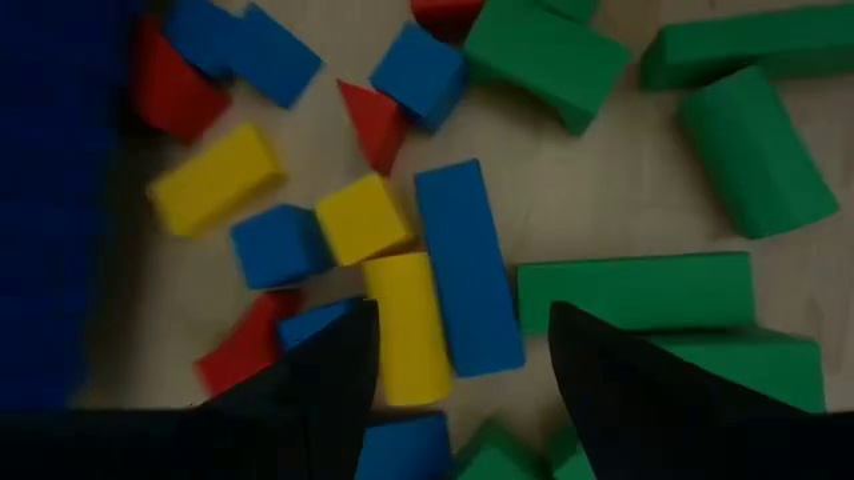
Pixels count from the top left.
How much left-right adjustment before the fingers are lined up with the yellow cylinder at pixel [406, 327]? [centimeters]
left by 2.0 cm
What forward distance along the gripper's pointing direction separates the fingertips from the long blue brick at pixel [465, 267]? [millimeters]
73 mm
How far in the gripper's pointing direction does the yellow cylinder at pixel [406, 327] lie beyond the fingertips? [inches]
2.2 in
